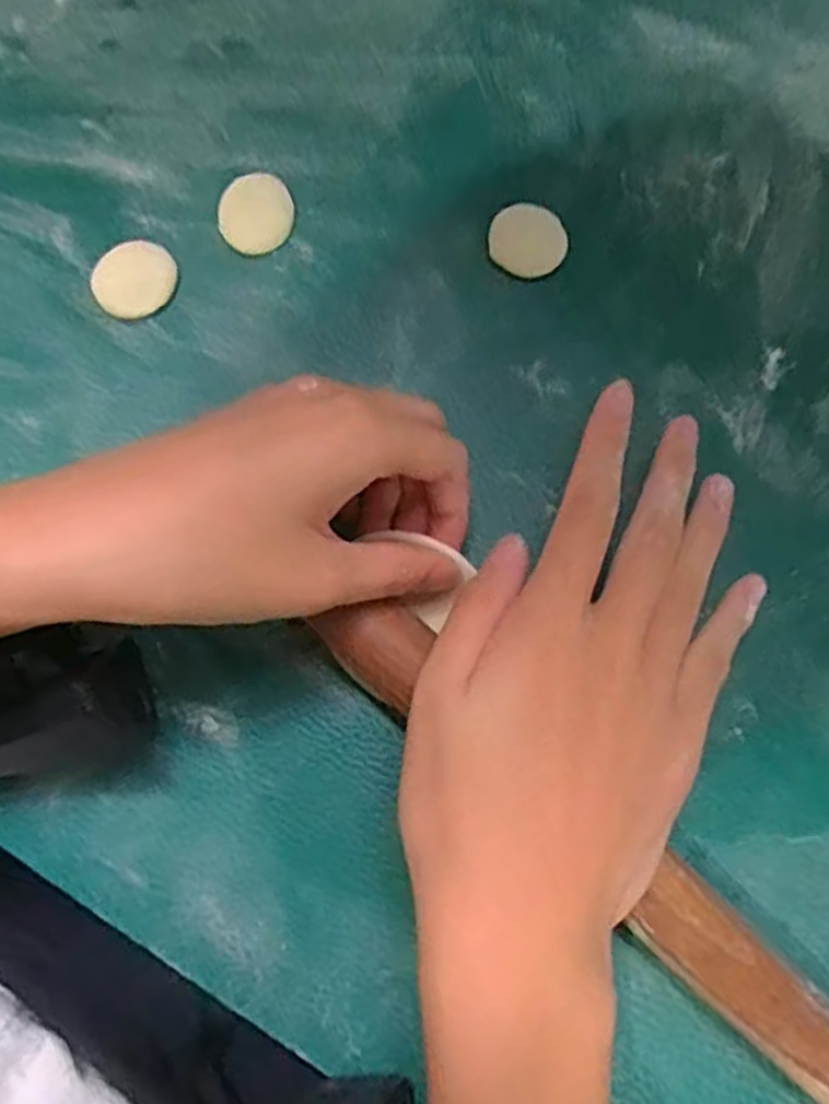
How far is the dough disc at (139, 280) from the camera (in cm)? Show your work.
Edges: (89, 280), (179, 280)
Physical size ≈ 3.3 cm
Size in the image = 179 - 89 = 90 px
Focal length ≈ 830 px
Distance from the camera = focal length * physical size / size in the image = 830 * 3.3 / 90 = 30.4 cm
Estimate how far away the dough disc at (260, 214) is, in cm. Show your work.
Edges: (255, 172), (255, 257)
Physical size ≈ 3.2 cm
Size in the image = 257 - 172 = 85 px
Distance from the camera = focal length * physical size / size in the image = 830 * 3.2 / 85 = 31.2 cm
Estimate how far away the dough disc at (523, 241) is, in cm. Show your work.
Edges: (486, 241), (569, 241)
Physical size ≈ 3.0 cm
Size in the image = 569 - 486 = 83 px
Distance from the camera = focal length * physical size / size in the image = 830 * 3.0 / 83 = 30.0 cm
